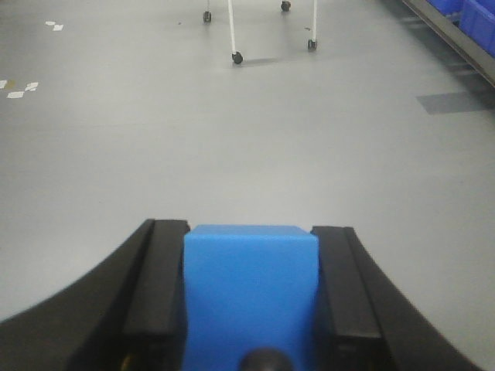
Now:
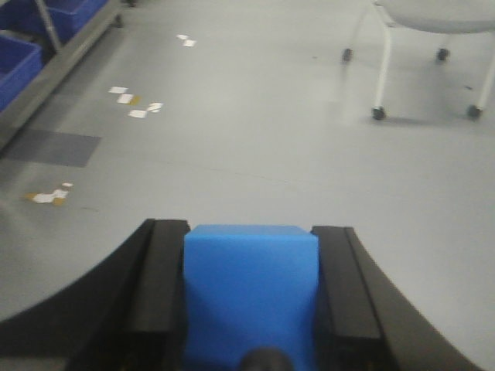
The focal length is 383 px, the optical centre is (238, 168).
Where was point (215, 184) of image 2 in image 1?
[217, 184]
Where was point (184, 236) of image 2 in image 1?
on the gripper
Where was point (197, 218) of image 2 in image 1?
[199, 217]
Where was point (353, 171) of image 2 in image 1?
[352, 171]
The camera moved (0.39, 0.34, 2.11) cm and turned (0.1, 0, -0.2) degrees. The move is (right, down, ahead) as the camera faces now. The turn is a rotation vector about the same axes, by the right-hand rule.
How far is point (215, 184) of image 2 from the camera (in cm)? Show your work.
In image 1: (217, 184)
Lens distortion: small
With the camera's turn undone = (217, 184) rotated by (-0.1, 0, 0.2) degrees = (217, 185)
Disparity in x = 217 - 215 = 2 px, too small to triangulate
Depth ~ 140.0 cm
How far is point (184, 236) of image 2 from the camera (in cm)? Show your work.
In image 1: it moves with the camera, so can't triangulate
Depth ~ 11.6 cm
